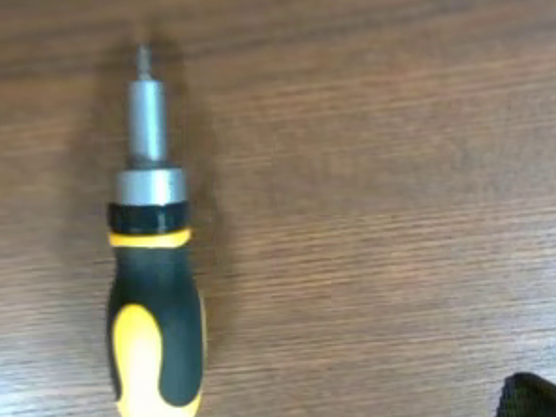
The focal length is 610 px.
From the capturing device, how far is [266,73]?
185 millimetres

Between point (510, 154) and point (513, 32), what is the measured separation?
0.036m

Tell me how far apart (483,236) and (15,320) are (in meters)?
0.156

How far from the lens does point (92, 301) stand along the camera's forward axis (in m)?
0.198

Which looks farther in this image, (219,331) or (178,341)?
(219,331)

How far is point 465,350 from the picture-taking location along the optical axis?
8.27 inches

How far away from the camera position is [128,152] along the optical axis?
17.5 centimetres

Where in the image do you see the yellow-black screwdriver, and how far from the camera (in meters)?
[154,346], 0.172 meters

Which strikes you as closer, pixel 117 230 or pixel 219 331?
pixel 117 230

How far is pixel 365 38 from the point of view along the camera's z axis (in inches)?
7.24

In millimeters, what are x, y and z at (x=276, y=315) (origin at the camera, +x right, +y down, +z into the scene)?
(-1, 35, 203)

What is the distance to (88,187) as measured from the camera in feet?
0.622

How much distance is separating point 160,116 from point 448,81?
0.286ft

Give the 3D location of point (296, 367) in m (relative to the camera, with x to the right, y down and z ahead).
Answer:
(0.006, 0.054, 0.208)

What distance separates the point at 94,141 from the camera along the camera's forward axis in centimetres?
18.6

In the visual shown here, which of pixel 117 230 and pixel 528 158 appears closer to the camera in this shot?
pixel 117 230

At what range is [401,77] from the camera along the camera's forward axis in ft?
0.615

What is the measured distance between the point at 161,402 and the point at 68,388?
49mm
